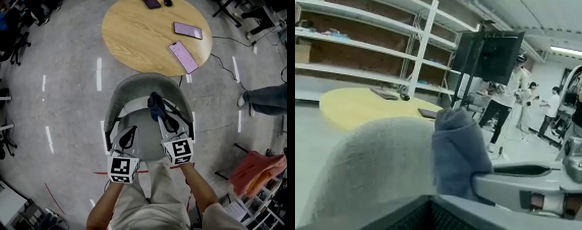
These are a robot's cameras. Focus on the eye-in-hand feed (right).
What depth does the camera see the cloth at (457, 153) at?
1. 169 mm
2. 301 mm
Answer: 1.
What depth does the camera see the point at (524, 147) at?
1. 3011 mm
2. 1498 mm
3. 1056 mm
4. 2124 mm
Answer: 1.
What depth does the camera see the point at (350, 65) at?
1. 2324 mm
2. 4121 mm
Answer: 1.
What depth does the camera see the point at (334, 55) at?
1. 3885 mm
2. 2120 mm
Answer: 2.
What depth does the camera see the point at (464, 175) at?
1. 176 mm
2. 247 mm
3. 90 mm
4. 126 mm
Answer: 1.
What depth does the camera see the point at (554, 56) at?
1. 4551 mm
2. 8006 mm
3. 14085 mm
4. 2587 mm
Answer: 1.
